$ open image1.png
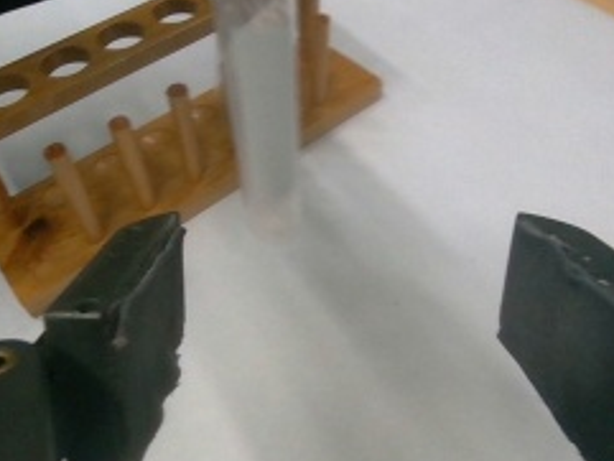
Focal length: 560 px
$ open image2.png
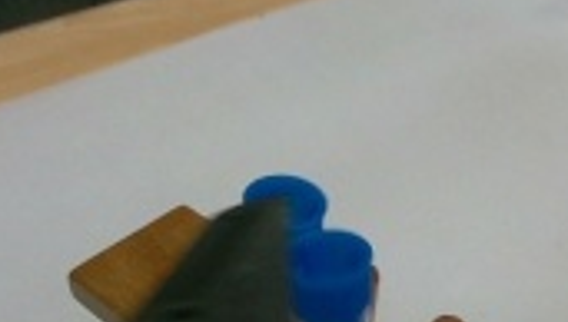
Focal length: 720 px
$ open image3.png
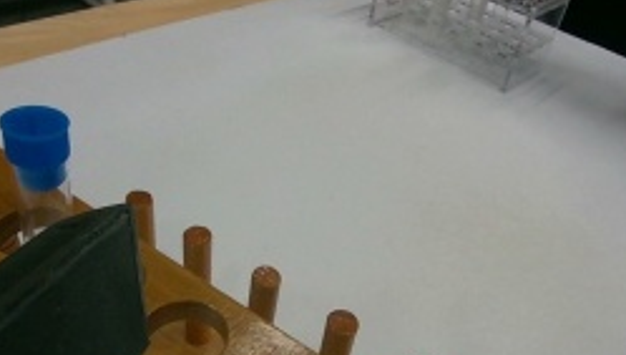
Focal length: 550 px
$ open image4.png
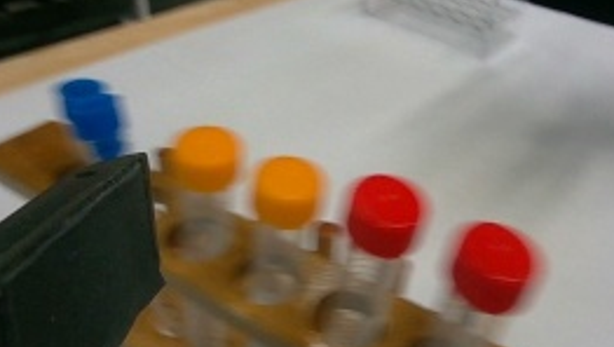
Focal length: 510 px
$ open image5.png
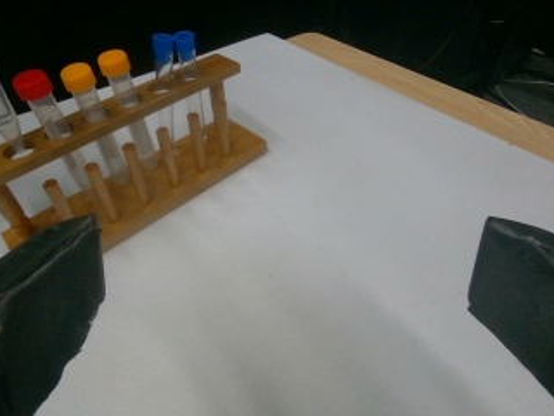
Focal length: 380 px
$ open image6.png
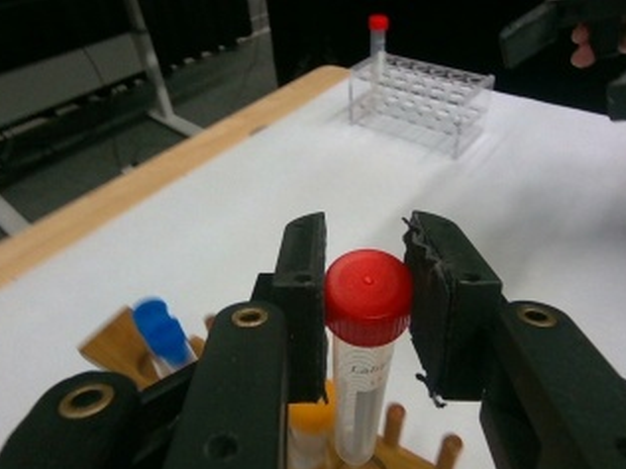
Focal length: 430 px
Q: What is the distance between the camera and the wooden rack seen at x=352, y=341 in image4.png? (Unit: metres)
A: 0.144 m
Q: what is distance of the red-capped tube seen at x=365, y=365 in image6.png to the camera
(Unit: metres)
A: 0.098 m
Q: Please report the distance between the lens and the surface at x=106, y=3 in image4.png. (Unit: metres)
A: 2.146 m
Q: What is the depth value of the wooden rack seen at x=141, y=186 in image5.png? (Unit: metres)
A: 0.298 m
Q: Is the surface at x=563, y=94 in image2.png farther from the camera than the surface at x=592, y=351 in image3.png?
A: yep
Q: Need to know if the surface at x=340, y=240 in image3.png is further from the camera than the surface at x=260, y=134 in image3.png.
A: nope
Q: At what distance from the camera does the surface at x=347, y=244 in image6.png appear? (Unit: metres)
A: 0.408 m
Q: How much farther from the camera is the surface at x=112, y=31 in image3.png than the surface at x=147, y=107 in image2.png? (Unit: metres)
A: 0.119 m
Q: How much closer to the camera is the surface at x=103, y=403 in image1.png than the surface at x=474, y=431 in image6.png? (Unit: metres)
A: 0.201 m
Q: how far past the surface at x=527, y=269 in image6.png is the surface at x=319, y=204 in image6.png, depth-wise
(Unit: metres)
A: 0.088 m
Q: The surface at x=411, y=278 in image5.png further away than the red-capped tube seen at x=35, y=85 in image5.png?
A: yep
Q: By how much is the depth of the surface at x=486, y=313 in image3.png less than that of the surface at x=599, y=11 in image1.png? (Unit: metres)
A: 0.142 m
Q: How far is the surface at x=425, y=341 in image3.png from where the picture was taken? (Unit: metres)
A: 0.255 m
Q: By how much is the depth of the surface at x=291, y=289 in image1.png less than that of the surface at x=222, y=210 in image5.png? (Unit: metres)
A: 0.057 m
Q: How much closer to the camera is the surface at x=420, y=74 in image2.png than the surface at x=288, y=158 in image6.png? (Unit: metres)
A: 0.115 m
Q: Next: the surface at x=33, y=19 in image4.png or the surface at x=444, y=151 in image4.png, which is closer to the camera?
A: the surface at x=444, y=151 in image4.png
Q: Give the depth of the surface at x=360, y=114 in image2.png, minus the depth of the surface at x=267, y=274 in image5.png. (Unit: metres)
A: 0.100 m
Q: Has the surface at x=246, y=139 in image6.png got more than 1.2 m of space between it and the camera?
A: nope
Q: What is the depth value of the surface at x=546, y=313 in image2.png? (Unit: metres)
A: 0.272 m
